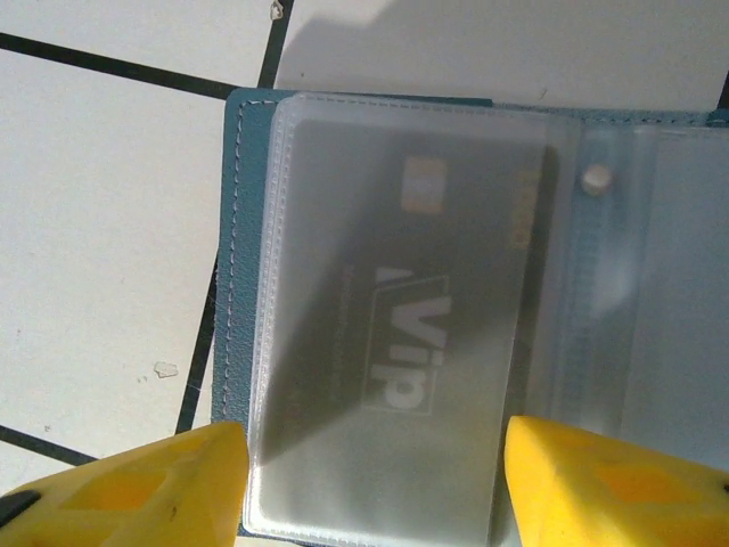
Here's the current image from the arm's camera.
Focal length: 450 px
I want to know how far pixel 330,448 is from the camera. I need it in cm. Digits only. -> 9.0
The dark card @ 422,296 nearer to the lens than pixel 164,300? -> Yes.
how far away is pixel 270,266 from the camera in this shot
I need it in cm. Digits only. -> 9.2
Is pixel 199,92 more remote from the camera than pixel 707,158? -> Yes.
